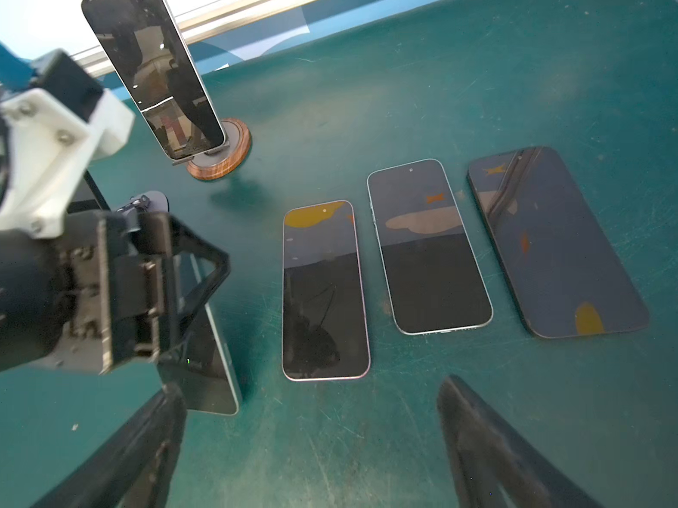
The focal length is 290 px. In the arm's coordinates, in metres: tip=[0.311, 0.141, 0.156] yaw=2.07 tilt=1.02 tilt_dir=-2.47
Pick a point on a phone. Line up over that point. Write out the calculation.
Phone: at (210, 371)
Spot straight below the gripper: (355, 403)
Offset right in the picture ≈ -0.101 m
Offset up in the picture ≈ 0.019 m
Picture right, in the arm's axes = (cos(yaw), sin(yaw)) = (cos(2.07), sin(2.07)) = (-0.479, 0.878)
Picture up, in the arm's axes = (-sin(yaw), cos(yaw)) = (-0.878, -0.479)
Move = offset right · picture right + offset up · picture up = -0.101 · (-0.479, 0.878) + 0.019 · (-0.878, -0.479) = (0.032, -0.098) m
New position = tip + move = (0.311, 0.141) + (0.032, -0.098) = (0.343, 0.043) m
Distance to move = √(0.032² + (-0.098)²) = 0.103 m
Lined up already (within 0.02 m)? 0.103 ≥ 0.02, so no
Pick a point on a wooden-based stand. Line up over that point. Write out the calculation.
Wooden-based stand: at (221, 160)
Spot straight below the gripper: (355, 403)
Offset right in the picture ≈ -0.139 m
Offset up in the picture ≈ 0.243 m
Picture right, in the arm's axes = (cos(yaw), sin(yaw)) = (cos(2.07), sin(2.07)) = (-0.479, 0.878)
Picture up, in the arm's axes = (-sin(yaw), cos(yaw)) = (-0.878, -0.479)
Move = offset right · picture right + offset up · picture up = -0.139 · (-0.479, 0.878) + 0.243 · (-0.878, -0.479) = (-0.147, -0.238) m
New position = tip + move = (0.311, 0.141) + (-0.147, -0.238) = (0.164, -0.097) m
Distance to move = √((-0.147)² + (-0.238)²) = 0.280 m
Lined up already (within 0.02 m)? 0.280 ≥ 0.02, so no
